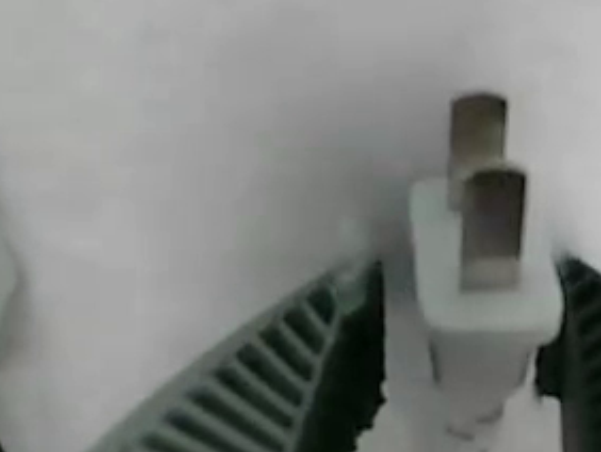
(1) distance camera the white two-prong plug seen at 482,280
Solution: Roughly 9.2 centimeters
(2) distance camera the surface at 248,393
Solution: Roughly 9.9 centimeters
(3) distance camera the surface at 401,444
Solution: Roughly 13.3 centimeters
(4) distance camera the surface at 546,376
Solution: Roughly 11.0 centimeters
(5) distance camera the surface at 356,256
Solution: Roughly 11.7 centimeters
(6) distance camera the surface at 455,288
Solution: Roughly 9.3 centimeters
